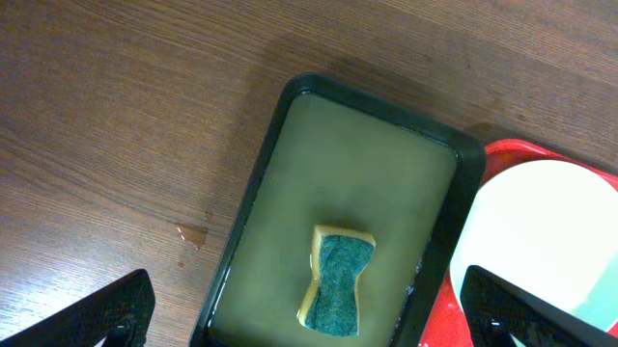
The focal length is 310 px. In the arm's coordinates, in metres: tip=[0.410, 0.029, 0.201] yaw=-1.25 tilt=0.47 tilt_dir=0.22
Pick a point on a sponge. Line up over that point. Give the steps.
Sponge: at (342, 246)
Where the gripper would land: (298, 210)
Gap right in the picture ≈ 0.039 m
Gap up in the picture ≈ -0.029 m
Picture right, in the arm's axes = (cos(yaw), sin(yaw)) = (cos(-1.25), sin(-1.25)) = (0.315, -0.949)
Picture up, in the arm's axes = (-sin(yaw), cos(yaw)) = (0.949, 0.315)
Move = gap right × picture right + gap up × picture up = 0.039 × (0.315, -0.949) + (-0.029) × (0.949, 0.315) = (-0.015, -0.046) m
Target = tip + move = (0.410, 0.029) + (-0.015, -0.046) = (0.395, -0.017) m
Length of the move = √((-0.015)² + (-0.046)²) = 0.048 m
Lined up before the move (within 0.02 m)? 0.048 ≥ 0.02, so no
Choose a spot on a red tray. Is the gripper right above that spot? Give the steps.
Red tray: at (509, 152)
Where the gripper would land: (298, 210)
Gap right in the picture ≈ 0.210 m
Gap up in the picture ≈ 0.058 m
Picture right, in the arm's axes = (cos(yaw), sin(yaw)) = (cos(-1.25), sin(-1.25)) = (0.315, -0.949)
Picture up, in the arm's axes = (-sin(yaw), cos(yaw)) = (0.949, 0.315)
Move = gap right × picture right + gap up × picture up = 0.210 × (0.315, -0.949) + 0.058 × (0.949, 0.315) = (0.121, -0.181) m
Target = tip + move = (0.410, 0.029) + (0.121, -0.181) = (0.531, -0.152) m
Length of the move = √(0.121² + (-0.181)²) = 0.218 m
Lined up (within 0.02 m)? 0.218 ≥ 0.02, so no
